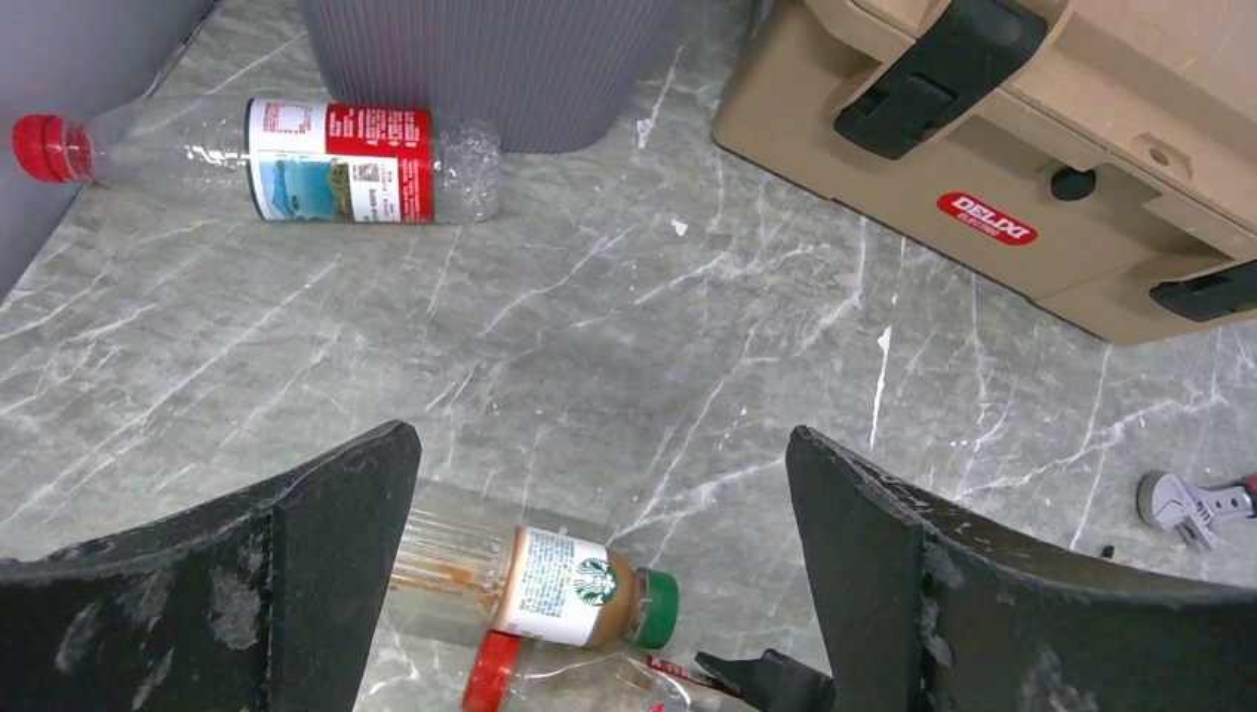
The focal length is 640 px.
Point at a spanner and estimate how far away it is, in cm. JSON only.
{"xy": [1185, 508], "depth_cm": 50.7}
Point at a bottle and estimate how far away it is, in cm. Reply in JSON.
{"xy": [276, 159], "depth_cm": 32.0}
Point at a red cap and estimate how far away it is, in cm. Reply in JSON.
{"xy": [40, 140], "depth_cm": 30.6}
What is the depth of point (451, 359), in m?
0.379
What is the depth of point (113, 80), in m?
0.351
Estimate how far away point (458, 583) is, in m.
0.303
